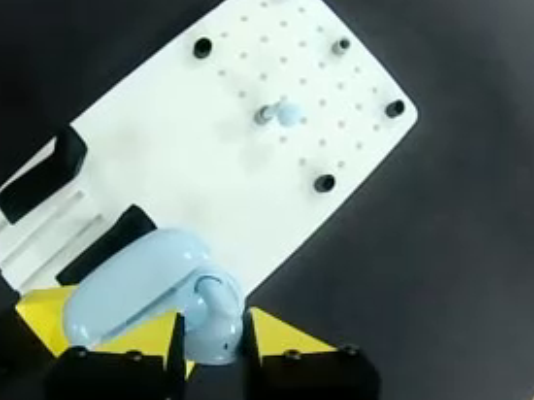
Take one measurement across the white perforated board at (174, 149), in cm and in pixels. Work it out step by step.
True size ≈ 15.8 cm
Endpoints: (118, 85), (276, 267)
Size in the image = √((276 − 118)² + (267 − 85)²) = 241 px
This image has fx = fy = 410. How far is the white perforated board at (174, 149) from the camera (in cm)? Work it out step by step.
Distance = focal length × true size / size in the image = 410 × 15.8 / 241 = 26.9 cm
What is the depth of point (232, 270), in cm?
25.7
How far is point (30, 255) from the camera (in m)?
0.238
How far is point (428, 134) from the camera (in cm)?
29.6
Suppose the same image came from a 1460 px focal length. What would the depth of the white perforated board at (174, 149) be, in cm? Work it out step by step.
Distance = focal length × true size / size in the image = 1460 × 15.8 / 241 = 95.7 cm
